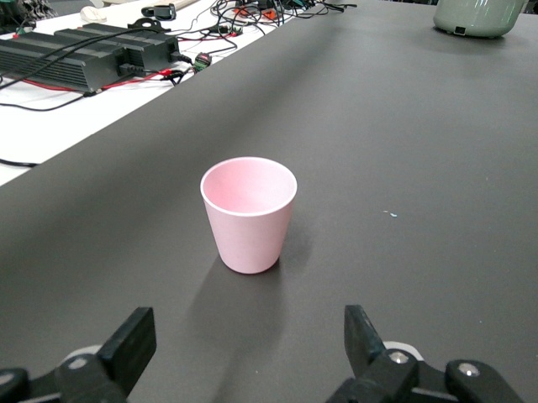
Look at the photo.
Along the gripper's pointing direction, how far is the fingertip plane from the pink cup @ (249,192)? 13.8 cm.
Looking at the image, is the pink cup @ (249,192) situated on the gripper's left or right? Left.
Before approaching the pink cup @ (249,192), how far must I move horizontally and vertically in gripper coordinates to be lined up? Left: 1.0 cm / up: 6.1 cm.
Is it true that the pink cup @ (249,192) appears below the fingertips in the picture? No.
